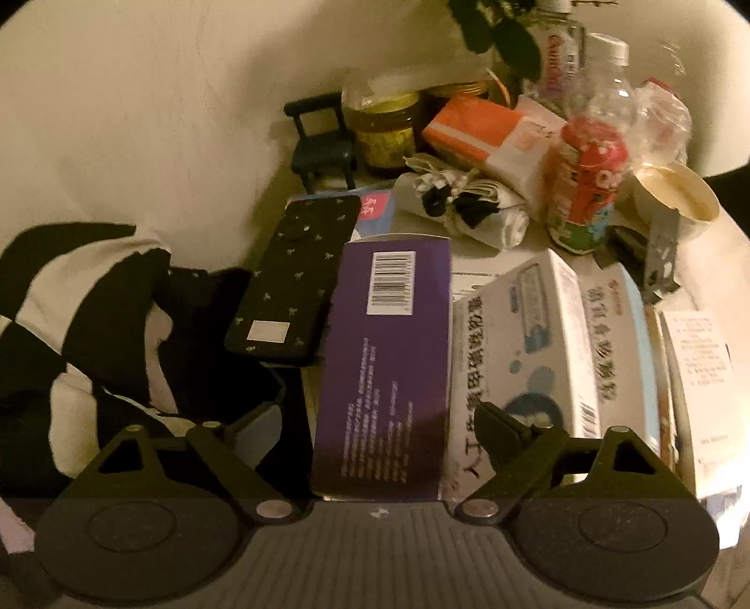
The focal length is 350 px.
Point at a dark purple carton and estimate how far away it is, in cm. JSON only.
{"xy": [381, 430], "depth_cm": 16.1}
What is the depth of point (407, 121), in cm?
33.3
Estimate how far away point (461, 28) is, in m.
0.244
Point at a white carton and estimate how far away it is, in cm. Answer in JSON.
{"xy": [521, 347], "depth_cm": 16.9}
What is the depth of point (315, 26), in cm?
28.1
